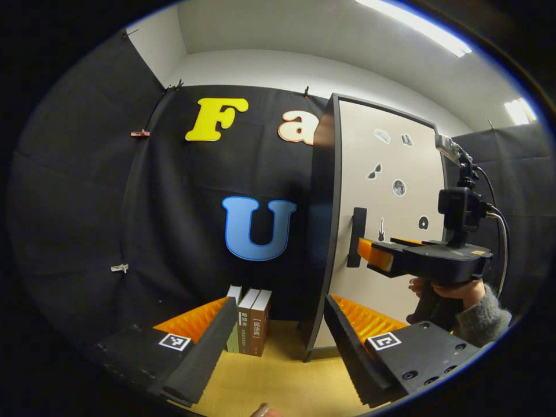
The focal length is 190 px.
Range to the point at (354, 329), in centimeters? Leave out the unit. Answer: 8.3
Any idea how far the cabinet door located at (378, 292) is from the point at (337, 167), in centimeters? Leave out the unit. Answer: 37.7
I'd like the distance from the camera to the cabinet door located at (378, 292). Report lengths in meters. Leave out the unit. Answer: 0.384
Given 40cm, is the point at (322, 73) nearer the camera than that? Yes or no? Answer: No
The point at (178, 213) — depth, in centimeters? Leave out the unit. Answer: 71.2
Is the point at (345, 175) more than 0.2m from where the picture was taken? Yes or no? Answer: Yes
